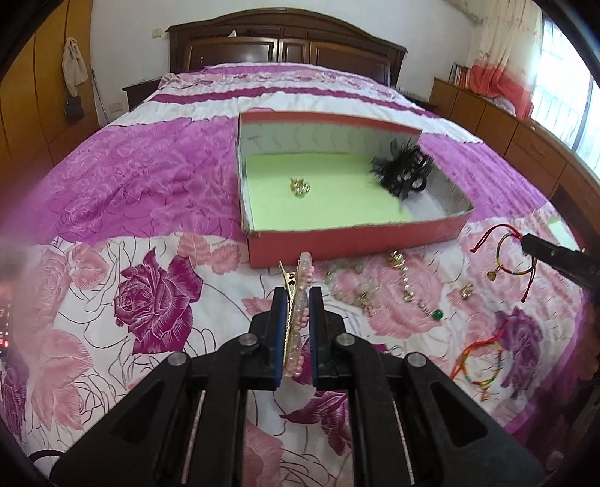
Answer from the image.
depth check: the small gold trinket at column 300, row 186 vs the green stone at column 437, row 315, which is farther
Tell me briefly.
The small gold trinket is deeper.
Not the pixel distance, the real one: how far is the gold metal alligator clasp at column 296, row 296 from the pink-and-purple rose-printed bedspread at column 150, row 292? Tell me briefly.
Roughly 13 cm in a straight line.
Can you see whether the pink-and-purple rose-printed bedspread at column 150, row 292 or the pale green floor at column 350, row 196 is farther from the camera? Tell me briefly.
The pale green floor sits farther back.
